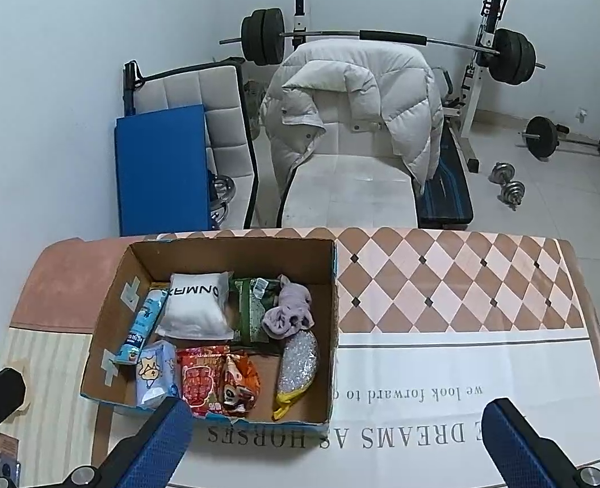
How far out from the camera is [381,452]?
395mm

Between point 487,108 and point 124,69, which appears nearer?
point 124,69

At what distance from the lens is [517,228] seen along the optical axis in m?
1.536

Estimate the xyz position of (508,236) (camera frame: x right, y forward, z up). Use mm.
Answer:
(407, 603, 27)

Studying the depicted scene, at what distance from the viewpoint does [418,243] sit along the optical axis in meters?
0.602

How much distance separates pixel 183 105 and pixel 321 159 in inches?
20.48

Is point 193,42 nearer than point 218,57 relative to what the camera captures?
Yes

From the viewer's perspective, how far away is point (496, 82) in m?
1.891

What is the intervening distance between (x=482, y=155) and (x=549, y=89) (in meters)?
0.823

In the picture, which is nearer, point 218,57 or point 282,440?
point 282,440

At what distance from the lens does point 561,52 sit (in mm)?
1569

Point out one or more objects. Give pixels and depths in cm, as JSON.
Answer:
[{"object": "table", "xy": [451, 312], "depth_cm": 51.6}]

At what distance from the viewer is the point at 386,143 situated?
1174 mm

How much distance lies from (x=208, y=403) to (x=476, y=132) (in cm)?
230.6

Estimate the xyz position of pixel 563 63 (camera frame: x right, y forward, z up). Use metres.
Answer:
(1.680, 1.623, 1.325)

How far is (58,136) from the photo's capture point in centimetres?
72.5

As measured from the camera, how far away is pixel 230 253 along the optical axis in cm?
51.9

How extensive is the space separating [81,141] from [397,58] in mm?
965
